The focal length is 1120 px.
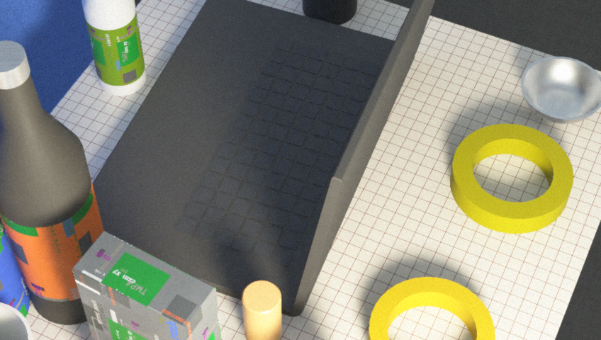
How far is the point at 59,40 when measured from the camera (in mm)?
1358

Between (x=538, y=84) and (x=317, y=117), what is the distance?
0.758 feet

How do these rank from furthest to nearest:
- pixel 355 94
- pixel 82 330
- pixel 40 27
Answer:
pixel 40 27 → pixel 355 94 → pixel 82 330

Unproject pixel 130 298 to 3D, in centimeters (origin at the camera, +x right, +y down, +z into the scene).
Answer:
(-12.0, 9.1, 79.1)

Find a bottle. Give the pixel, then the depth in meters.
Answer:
[43, 193], 0.834 meters

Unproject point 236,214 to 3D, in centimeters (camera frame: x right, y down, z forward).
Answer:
(-5.9, 4.2, 104.0)

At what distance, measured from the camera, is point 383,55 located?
1.164 m

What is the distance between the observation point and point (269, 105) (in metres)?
1.121

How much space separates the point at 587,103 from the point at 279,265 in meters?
0.365

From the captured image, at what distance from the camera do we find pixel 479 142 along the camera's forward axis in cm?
107.7

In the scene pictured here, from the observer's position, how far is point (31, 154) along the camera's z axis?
0.817 metres

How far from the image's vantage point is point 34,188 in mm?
830

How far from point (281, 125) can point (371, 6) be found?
0.204m

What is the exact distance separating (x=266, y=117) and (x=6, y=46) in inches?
14.94

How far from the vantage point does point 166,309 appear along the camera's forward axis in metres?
0.785

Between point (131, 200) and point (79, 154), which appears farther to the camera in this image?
point (131, 200)

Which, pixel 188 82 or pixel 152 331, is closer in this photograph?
pixel 152 331

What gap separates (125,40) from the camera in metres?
1.088
